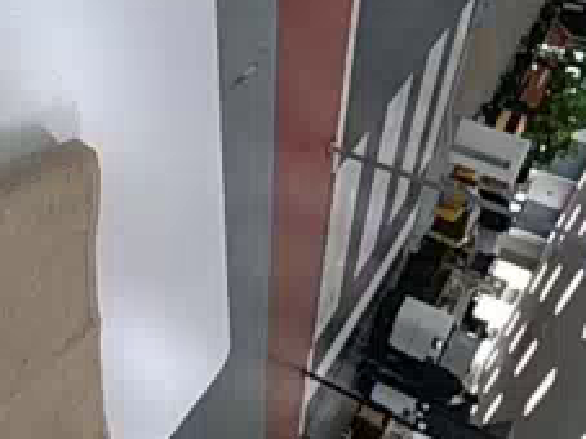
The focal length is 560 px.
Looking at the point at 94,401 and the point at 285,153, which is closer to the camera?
the point at 94,401

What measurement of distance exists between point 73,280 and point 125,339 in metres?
0.161

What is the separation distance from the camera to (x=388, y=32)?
391.4 cm

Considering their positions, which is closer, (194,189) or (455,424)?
(194,189)

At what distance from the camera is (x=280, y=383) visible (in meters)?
4.825

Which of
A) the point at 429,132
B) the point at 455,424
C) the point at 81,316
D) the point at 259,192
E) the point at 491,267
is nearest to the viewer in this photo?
the point at 81,316

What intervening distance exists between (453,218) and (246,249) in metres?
6.354

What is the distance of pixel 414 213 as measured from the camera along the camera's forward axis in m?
7.744

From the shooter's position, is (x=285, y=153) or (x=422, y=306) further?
(x=422, y=306)

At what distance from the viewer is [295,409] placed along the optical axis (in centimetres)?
575.6

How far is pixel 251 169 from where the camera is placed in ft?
9.025

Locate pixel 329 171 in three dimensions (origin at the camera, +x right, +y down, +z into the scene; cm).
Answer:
(23.0, -32.5, 386.4)

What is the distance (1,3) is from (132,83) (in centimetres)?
14.0

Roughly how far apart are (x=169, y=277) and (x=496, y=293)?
435.27 inches

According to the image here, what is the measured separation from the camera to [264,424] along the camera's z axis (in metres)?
4.933

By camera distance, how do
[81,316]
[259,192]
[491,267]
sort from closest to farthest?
[81,316], [259,192], [491,267]

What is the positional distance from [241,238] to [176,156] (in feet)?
8.012

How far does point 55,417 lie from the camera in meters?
0.503

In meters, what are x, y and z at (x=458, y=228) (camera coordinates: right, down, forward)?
(2.451, 0.135, 8.861)

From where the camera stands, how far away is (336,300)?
5.553 metres

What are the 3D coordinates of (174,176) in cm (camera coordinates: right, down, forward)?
(-12.0, -4.3, 55.3)

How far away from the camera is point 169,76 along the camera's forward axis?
1.578 feet

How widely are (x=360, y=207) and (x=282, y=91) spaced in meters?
2.405
